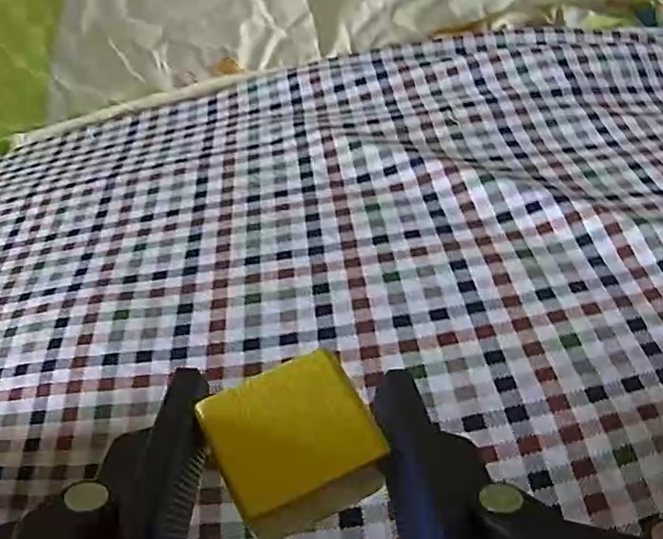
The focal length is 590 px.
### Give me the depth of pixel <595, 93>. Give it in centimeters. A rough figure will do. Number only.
31

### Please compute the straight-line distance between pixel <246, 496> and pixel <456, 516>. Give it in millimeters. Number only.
36

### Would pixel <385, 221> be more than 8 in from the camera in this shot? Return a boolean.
True

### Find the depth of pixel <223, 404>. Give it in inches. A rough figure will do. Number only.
4

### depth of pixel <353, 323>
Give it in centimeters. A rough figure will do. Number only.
21

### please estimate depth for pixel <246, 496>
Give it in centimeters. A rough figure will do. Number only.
9

